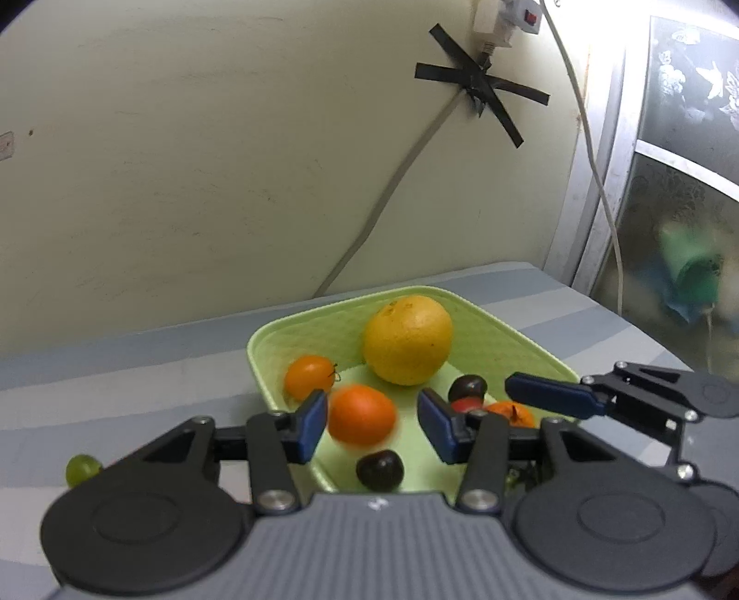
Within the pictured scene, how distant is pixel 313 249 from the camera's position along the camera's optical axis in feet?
1.15

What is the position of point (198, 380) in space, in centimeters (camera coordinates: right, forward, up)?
(-14.2, 24.3, -5.0)

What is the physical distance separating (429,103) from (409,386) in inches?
11.40

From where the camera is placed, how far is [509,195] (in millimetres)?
441

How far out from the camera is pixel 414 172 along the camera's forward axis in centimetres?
35.6

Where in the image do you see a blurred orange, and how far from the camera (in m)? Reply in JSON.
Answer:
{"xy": [361, 414], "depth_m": 0.159}

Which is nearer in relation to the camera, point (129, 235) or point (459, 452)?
point (459, 452)

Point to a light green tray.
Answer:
(527, 337)

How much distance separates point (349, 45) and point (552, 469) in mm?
345

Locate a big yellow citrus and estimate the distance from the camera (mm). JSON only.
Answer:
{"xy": [408, 340], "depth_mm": 219}

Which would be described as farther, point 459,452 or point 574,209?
point 574,209

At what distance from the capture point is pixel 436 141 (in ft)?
1.13

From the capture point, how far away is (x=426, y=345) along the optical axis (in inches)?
8.68

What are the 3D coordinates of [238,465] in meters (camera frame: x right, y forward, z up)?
(-0.084, 0.183, -0.090)

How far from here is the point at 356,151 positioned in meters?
0.31

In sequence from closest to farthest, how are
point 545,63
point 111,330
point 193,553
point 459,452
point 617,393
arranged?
point 193,553
point 459,452
point 617,393
point 111,330
point 545,63

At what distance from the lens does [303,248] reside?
343mm

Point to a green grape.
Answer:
(82, 467)

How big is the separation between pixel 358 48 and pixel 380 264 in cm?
24.5

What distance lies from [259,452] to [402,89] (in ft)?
1.13

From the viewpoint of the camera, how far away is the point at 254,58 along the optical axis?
217 mm
